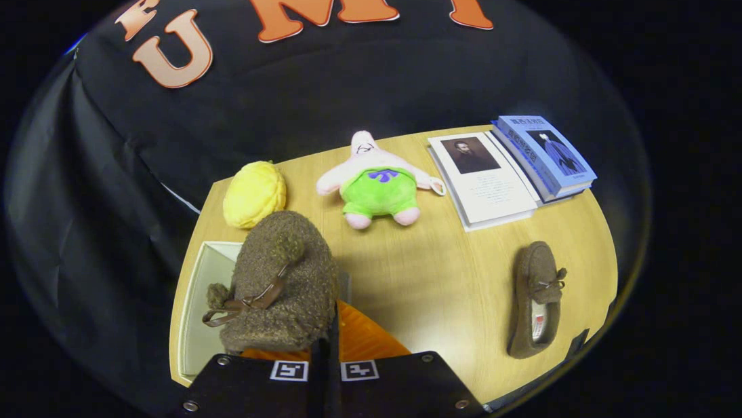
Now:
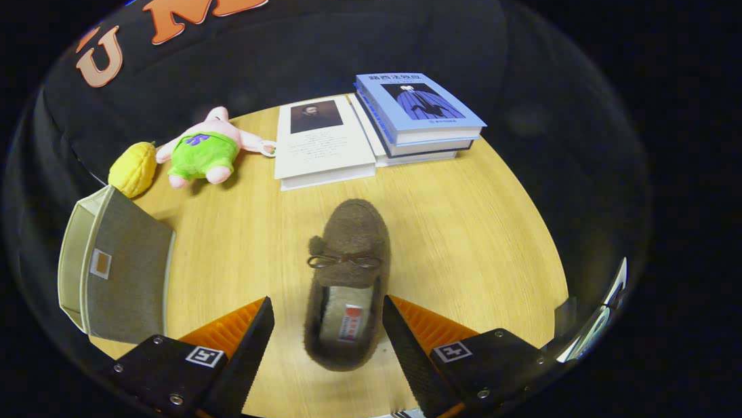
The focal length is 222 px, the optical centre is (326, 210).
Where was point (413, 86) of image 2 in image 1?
[546, 134]
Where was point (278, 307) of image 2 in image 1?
[480, 335]
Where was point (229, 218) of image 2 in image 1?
[421, 260]
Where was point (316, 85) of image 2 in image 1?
[443, 114]
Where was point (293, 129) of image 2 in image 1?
[460, 169]
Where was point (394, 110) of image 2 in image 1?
[550, 164]
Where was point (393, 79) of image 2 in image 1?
[528, 123]
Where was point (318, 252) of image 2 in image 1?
[536, 288]
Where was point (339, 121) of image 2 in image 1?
[495, 164]
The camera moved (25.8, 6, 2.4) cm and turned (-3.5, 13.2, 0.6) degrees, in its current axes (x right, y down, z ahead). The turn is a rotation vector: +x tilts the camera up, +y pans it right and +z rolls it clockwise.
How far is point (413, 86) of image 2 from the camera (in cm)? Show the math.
In image 1: (546, 134)
Lens distortion: too large to triangulate
Depth ≈ 37.4 cm
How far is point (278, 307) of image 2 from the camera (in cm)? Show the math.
In image 1: (480, 335)
Lens distortion: too large to triangulate
Depth ≈ 28.0 cm
